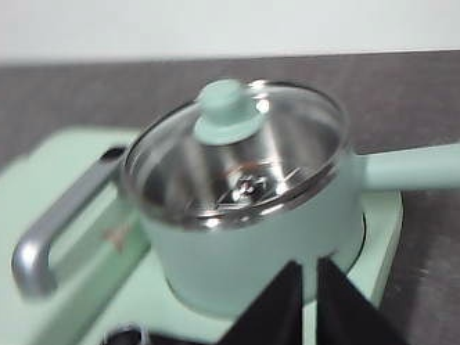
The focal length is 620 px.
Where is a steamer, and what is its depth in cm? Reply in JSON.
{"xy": [247, 251], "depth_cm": 37.6}
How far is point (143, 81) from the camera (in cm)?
88.3
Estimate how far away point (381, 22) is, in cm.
80.4
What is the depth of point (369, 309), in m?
0.098
